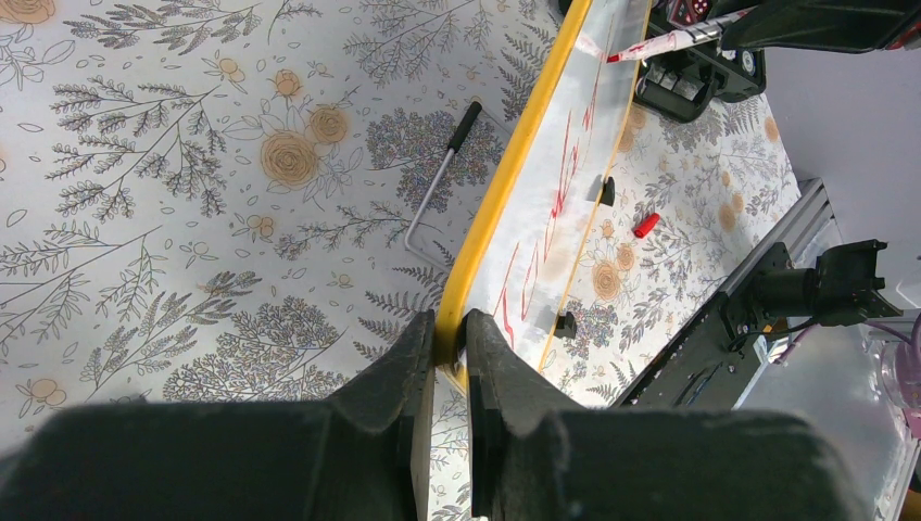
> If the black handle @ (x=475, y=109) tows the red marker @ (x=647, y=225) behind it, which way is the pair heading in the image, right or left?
Left
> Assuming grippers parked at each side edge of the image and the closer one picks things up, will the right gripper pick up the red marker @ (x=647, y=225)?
Yes
